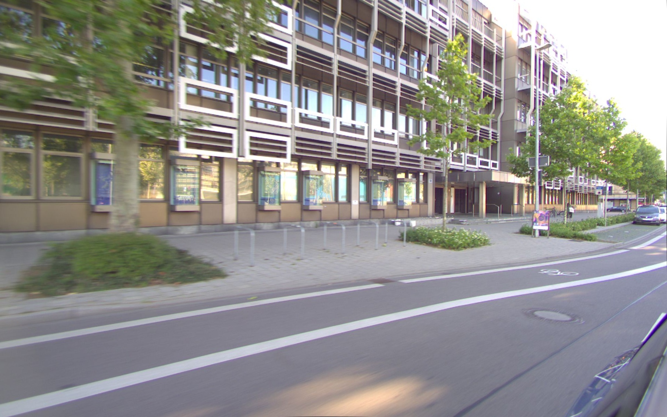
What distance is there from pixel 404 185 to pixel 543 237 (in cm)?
889

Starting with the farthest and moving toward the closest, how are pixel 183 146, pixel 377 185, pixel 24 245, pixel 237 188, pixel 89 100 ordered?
1. pixel 377 185
2. pixel 237 188
3. pixel 183 146
4. pixel 24 245
5. pixel 89 100

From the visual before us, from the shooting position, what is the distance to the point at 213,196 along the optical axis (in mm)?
14413

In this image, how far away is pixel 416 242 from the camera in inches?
510

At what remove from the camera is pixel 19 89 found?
5.87 m

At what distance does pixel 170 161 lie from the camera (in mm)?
13036

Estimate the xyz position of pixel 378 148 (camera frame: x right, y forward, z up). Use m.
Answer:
(2.94, 20.67, 3.20)

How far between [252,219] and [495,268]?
1012cm

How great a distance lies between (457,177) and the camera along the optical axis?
25.5 m

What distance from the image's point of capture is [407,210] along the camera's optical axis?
2260 centimetres

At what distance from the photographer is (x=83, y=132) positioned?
11.4 metres

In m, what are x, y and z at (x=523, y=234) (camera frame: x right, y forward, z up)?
(9.07, 16.12, -1.37)

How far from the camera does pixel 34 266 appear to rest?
23.1ft

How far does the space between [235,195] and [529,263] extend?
36.4 ft

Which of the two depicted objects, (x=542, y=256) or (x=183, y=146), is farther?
(x=183, y=146)

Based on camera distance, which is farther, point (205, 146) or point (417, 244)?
point (205, 146)

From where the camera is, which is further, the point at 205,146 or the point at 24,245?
the point at 205,146

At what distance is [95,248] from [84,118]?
625 centimetres

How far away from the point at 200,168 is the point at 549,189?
40.8 metres

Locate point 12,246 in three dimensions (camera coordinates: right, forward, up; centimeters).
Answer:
(-882, 960, -111)

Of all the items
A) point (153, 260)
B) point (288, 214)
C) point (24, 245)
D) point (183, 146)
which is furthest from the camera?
point (288, 214)

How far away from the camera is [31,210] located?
1056 centimetres

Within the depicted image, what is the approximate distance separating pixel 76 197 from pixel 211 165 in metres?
5.33
